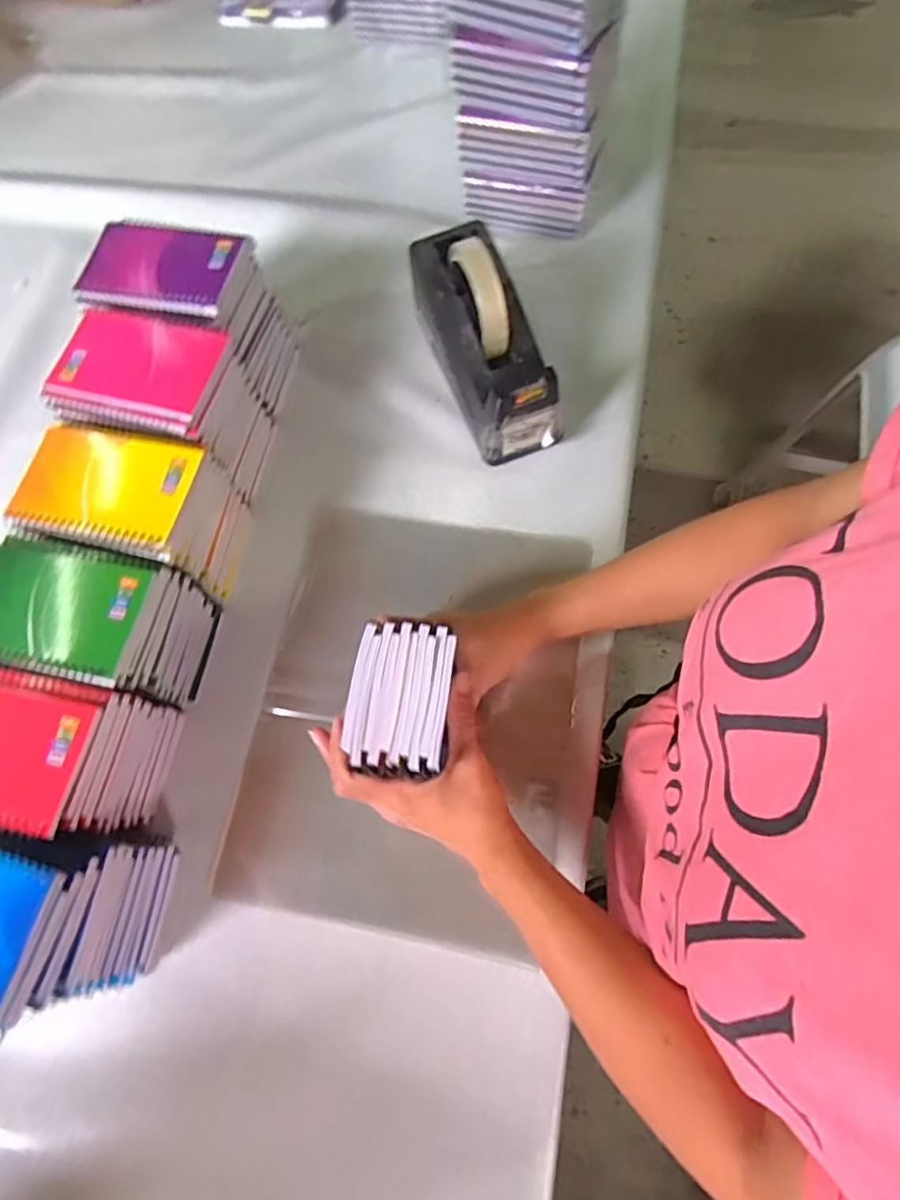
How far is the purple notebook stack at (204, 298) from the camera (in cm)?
57.3
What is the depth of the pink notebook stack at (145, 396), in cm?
54.3
